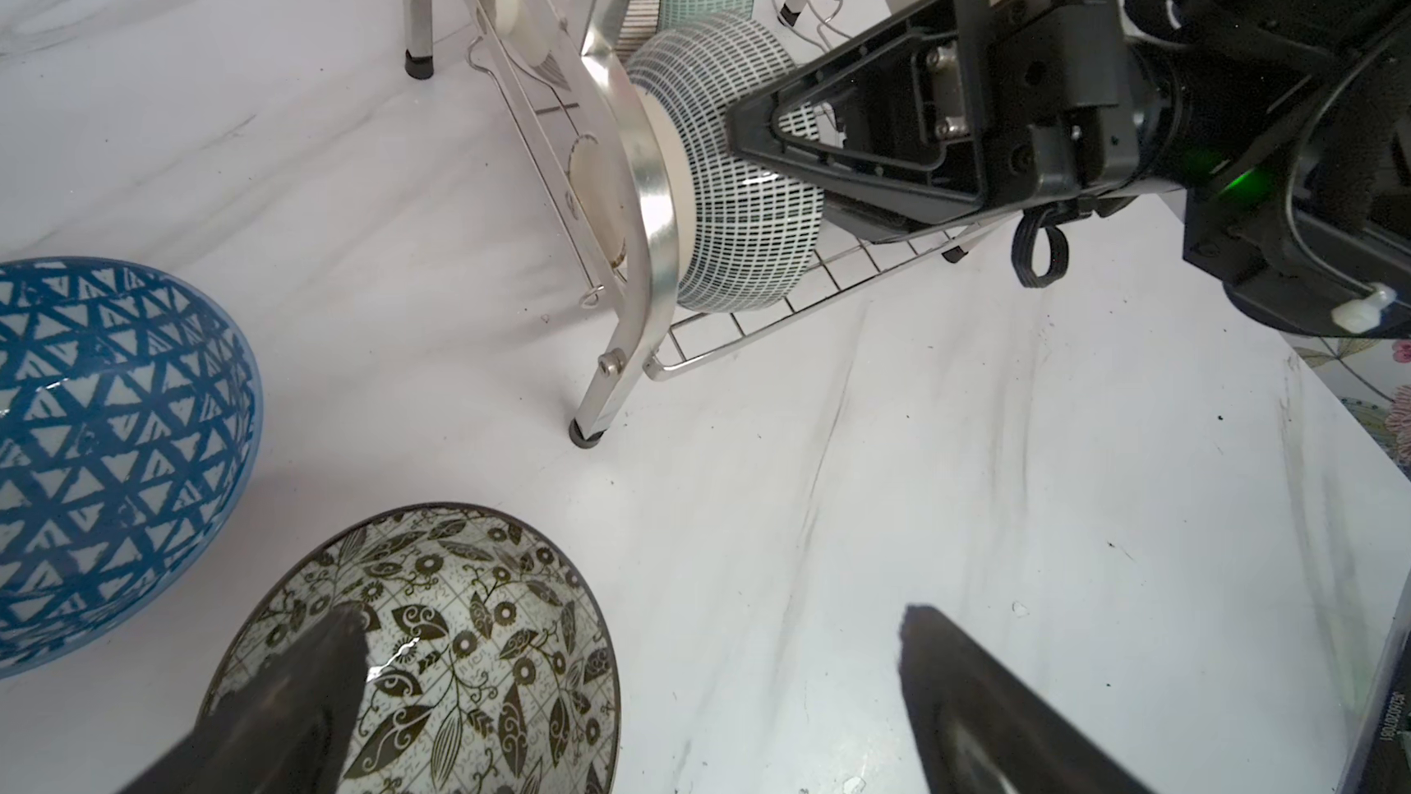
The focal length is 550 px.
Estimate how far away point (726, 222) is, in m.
0.183
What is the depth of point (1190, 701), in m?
0.309
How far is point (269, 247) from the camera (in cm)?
26.1
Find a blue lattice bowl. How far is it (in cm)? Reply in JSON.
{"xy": [59, 400], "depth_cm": 20.2}
